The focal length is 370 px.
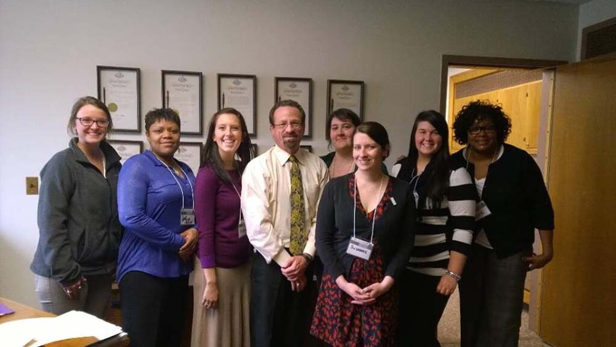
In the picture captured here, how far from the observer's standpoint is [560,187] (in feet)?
8.91

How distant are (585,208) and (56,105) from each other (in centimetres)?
370

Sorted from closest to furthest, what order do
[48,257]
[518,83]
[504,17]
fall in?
1. [48,257]
2. [504,17]
3. [518,83]

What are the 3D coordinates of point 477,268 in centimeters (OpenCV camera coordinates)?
(87, 49, 191)

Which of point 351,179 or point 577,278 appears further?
point 577,278

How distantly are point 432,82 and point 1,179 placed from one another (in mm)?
3202

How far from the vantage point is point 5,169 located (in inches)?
99.8

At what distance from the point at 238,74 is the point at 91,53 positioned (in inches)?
39.7

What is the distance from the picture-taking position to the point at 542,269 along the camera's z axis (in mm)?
2863

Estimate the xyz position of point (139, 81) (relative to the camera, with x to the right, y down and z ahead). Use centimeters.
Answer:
(-119, -65, 262)

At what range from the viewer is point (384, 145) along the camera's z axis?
158cm

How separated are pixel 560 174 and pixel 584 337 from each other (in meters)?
1.13

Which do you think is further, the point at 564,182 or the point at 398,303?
the point at 564,182

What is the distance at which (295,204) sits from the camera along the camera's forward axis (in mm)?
1743

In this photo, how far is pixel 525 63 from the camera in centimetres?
301

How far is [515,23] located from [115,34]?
305 centimetres

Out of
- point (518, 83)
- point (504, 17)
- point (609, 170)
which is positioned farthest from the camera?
point (518, 83)

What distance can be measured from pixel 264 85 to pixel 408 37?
1189 millimetres

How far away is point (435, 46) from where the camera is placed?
2.93 metres

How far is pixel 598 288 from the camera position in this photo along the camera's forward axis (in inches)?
96.7

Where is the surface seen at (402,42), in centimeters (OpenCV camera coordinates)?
(74, -102, 289)

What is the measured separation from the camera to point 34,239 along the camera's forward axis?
2596 millimetres
